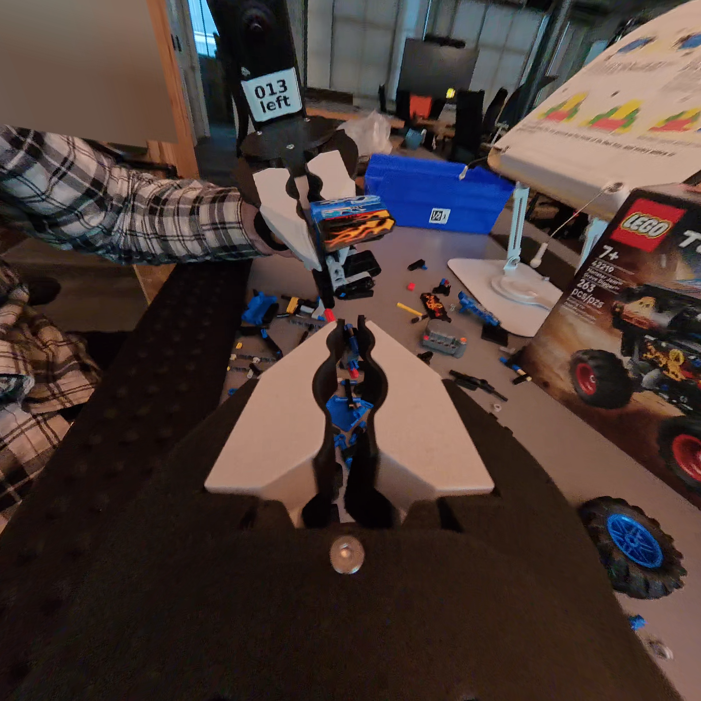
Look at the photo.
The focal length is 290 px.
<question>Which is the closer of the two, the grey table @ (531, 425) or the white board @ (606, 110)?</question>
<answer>The grey table</answer>
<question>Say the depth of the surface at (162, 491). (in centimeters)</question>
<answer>6.2 cm</answer>
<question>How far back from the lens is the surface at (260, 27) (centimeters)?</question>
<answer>18.1 cm</answer>
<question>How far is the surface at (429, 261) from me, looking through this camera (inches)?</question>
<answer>21.2 in</answer>
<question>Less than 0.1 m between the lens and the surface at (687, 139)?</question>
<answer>No</answer>
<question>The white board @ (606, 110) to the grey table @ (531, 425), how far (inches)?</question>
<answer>15.4 in</answer>
